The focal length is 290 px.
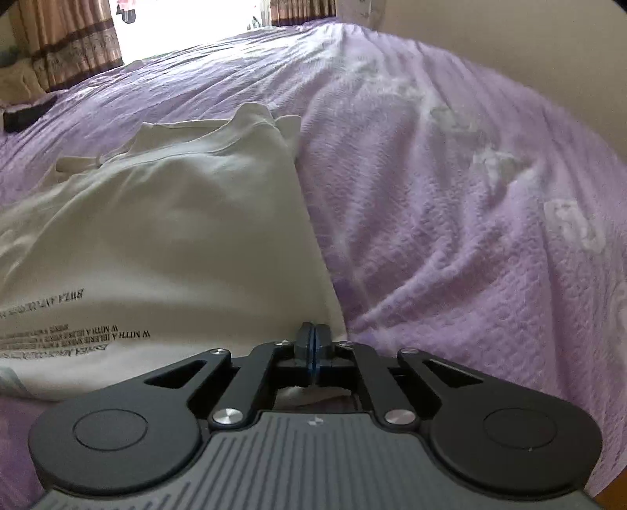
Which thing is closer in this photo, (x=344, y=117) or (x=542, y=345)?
(x=542, y=345)

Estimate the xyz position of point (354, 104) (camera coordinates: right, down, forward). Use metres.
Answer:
(0.047, -0.195, 0.318)

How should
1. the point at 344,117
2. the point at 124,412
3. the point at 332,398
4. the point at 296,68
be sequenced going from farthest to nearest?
the point at 296,68
the point at 344,117
the point at 332,398
the point at 124,412

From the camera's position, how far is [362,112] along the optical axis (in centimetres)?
29.9

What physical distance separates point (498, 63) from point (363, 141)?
126.5cm

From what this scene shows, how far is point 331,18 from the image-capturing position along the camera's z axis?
4.866ft

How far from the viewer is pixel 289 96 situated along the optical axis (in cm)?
35.6

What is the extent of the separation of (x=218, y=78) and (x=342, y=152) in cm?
45.0

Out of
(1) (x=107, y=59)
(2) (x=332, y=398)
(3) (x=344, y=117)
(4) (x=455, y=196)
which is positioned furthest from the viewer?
(1) (x=107, y=59)

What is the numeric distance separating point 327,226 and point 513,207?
0.149m

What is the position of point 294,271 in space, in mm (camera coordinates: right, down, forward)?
(-12, 5, 154)

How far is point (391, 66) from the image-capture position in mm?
453

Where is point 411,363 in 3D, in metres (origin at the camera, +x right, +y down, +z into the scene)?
(0.028, 0.030, 0.080)

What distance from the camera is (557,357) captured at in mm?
113

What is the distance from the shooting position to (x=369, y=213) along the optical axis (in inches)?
7.67

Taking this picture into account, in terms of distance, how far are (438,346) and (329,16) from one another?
88.02 inches

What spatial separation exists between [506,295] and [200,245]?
0.595 ft

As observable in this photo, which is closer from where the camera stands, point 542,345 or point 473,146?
point 542,345

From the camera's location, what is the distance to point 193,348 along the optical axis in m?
0.131

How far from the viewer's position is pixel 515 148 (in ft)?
0.806

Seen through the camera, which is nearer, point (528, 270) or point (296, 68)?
point (528, 270)

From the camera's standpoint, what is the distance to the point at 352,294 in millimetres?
157

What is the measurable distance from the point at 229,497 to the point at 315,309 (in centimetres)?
11.0
